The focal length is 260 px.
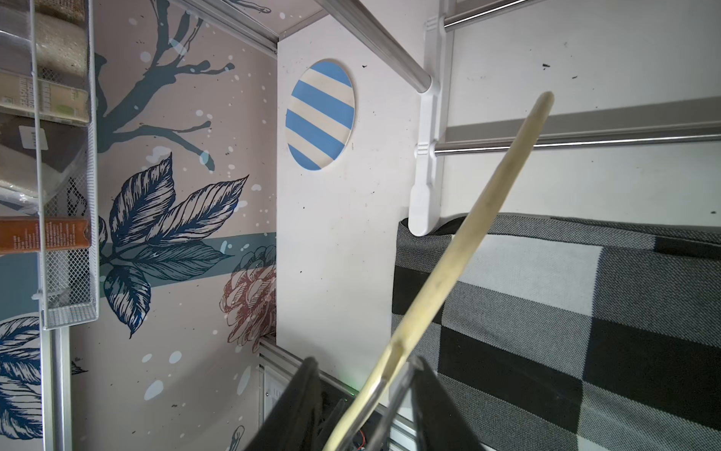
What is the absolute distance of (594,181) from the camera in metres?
0.288

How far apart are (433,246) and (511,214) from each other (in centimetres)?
11.0

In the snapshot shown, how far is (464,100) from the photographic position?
1.210 feet

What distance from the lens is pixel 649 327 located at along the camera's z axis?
262 mm

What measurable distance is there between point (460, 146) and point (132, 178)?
57.1 centimetres

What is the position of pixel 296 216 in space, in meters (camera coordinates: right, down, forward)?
(-0.150, -0.019, 0.599)

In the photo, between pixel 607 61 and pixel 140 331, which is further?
pixel 140 331

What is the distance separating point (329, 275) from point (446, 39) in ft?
1.426

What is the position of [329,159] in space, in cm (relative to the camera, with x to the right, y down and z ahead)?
(-6.2, -12.6, 52.1)

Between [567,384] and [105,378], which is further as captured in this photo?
[105,378]

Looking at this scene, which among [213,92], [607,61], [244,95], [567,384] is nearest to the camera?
[607,61]

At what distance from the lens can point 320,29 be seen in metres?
0.531

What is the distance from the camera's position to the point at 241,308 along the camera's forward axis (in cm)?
66.5

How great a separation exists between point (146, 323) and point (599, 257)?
74.1cm

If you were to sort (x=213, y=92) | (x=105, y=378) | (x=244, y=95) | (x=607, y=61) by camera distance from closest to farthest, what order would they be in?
(x=607, y=61), (x=105, y=378), (x=213, y=92), (x=244, y=95)

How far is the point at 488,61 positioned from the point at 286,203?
0.473 m

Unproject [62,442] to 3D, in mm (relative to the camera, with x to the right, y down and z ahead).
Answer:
(-472, 319, 413)

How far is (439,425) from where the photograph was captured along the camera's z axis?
64 mm

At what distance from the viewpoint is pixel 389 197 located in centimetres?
45.0

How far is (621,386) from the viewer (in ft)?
0.907

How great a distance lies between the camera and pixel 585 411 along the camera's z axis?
11.60 inches

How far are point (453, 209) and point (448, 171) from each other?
5.3cm
